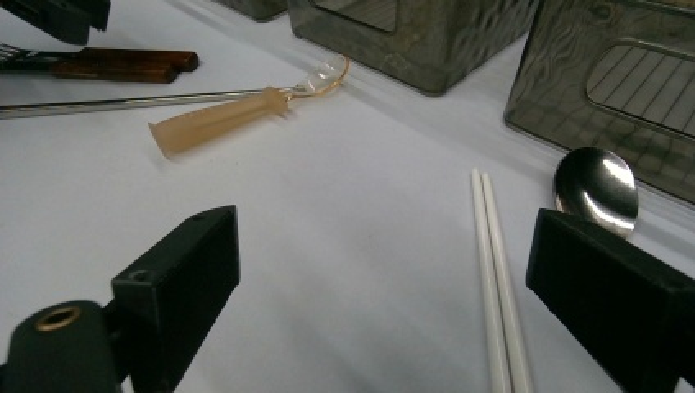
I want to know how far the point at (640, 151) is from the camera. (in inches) Approx. 6.5 inches
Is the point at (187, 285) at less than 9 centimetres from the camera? Yep
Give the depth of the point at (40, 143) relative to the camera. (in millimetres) Approx. 222 millimetres
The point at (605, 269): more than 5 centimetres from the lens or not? Yep
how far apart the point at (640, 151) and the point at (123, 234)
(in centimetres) Approx. 24.9 centimetres
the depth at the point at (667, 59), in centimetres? Approx. 15.6 centimetres
